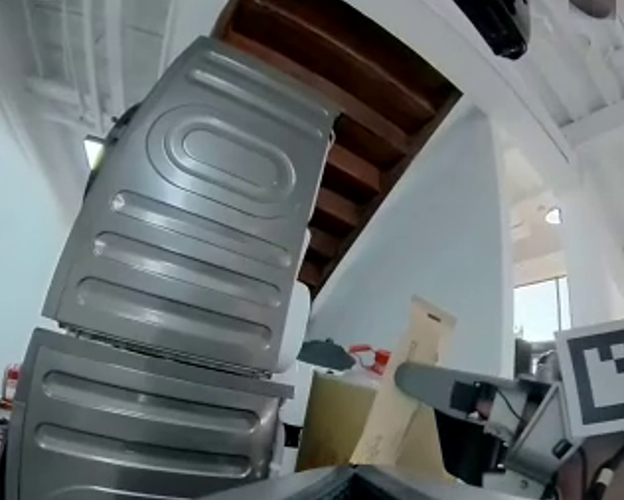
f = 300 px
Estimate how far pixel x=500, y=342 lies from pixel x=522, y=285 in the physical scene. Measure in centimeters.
331 centimeters
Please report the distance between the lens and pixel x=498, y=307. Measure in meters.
1.01 meters
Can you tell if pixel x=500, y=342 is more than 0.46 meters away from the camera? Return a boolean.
true
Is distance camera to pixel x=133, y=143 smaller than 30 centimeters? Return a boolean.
false
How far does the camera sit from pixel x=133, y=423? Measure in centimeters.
45 centimeters
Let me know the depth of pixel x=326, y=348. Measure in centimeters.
137 centimeters
